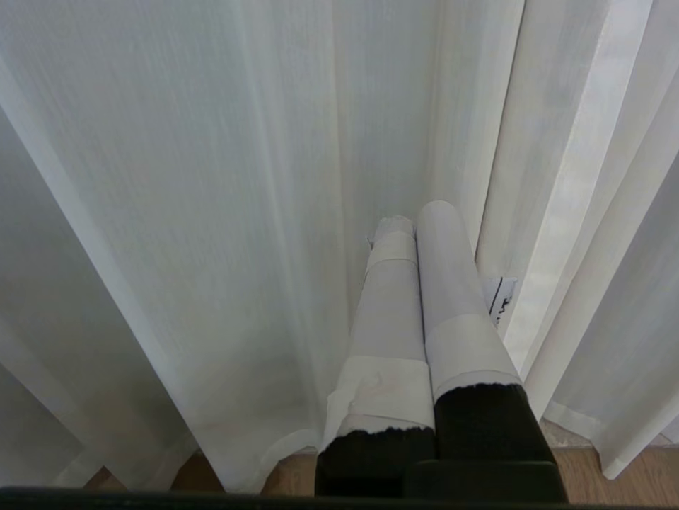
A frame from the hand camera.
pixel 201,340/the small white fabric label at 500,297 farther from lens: Pixel 201,340
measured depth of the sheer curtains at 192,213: 494 millimeters
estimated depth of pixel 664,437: 870 millimeters
